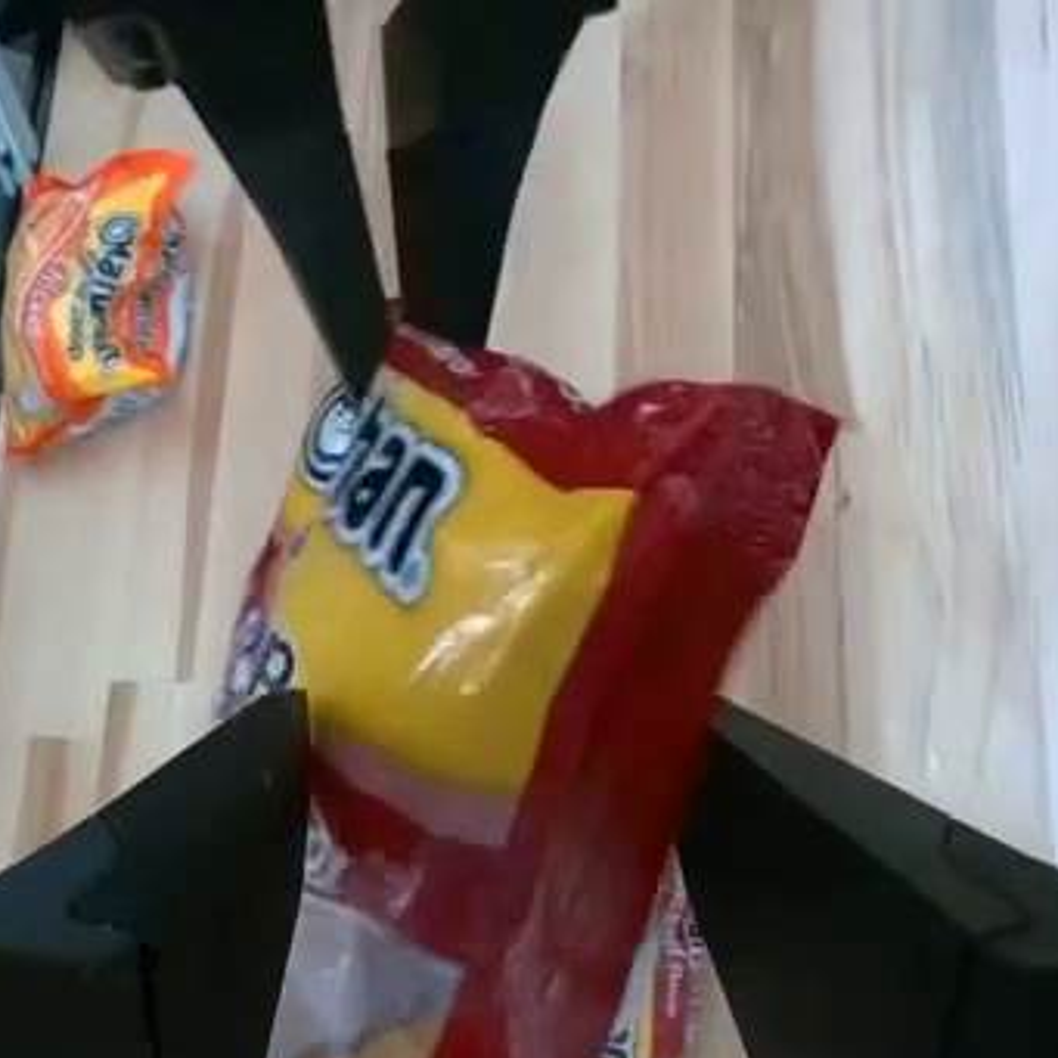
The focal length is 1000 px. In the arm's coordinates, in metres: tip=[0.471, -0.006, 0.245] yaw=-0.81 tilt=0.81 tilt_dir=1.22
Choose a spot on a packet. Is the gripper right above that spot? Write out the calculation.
Packet: at (525, 671)
Where the gripper would land: (492, 732)
Gap right in the image ≈ 0.010 m
Gap up in the image ≈ 0.002 m
Image right, in the arm's axes = (cos(yaw), sin(yaw)) = (cos(-0.81), sin(-0.81)) = (0.689, -0.724)
Image up, in the arm's axes = (-sin(yaw), cos(yaw)) = (0.724, 0.689)
Move = gap right · image right + gap up · image up = 0.010 · (0.689, -0.724) + 0.002 · (0.724, 0.689) = (0.008, -0.006) m
Goal = tip + move = (0.471, -0.006) + (0.008, -0.006) = (0.479, -0.012) m
Distance to move = √(0.008² + (-0.006)²) = 0.010 m
Lined up (within 0.02 m)? 0.010 < 0.02, so yes
